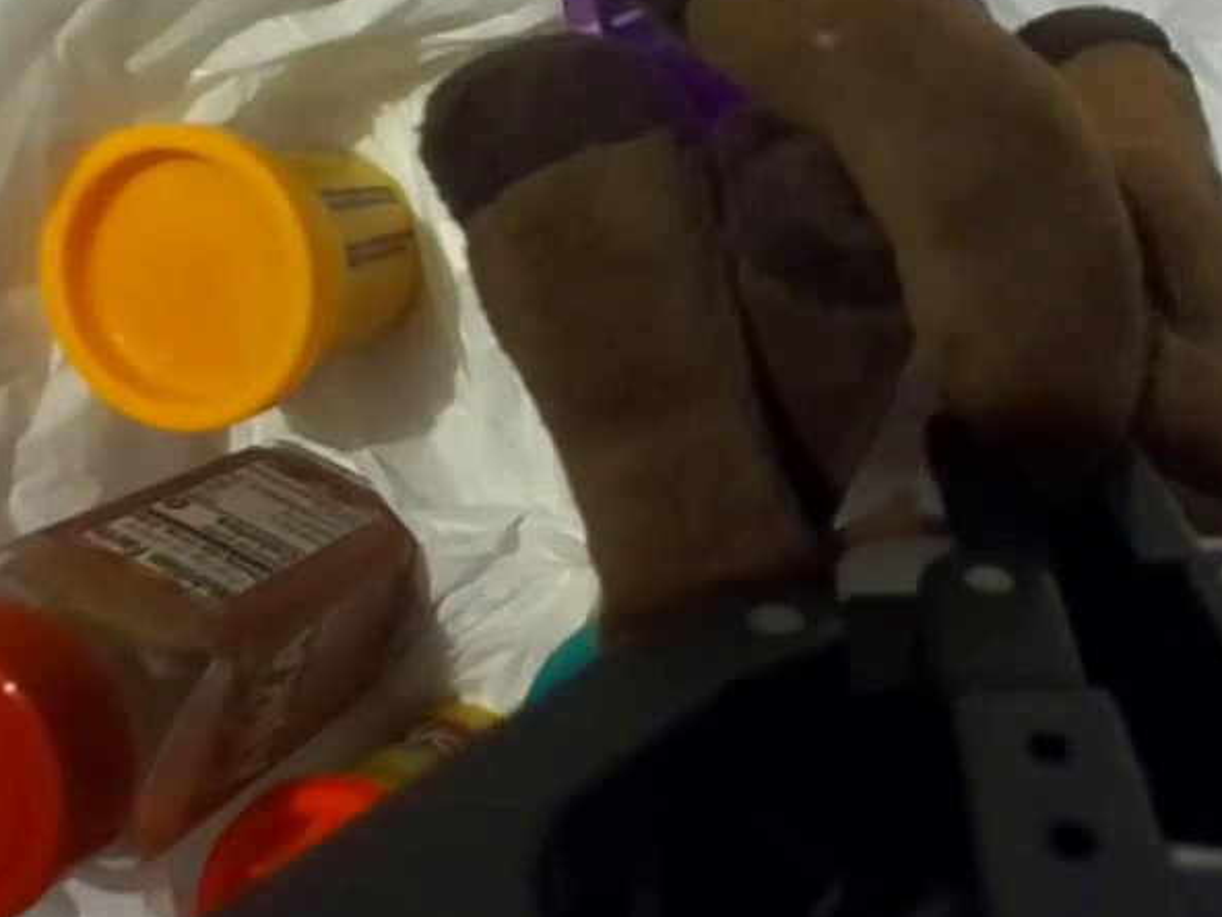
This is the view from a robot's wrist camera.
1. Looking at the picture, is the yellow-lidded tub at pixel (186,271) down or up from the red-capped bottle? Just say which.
up
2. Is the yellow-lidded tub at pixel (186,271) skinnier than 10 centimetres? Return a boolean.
true
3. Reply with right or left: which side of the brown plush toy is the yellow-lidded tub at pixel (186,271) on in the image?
left
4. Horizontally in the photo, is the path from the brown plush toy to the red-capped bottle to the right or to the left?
left
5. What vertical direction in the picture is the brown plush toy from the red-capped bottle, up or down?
up
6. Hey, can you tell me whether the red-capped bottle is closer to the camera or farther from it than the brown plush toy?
farther
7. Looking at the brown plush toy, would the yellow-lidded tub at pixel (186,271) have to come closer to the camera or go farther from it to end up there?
closer
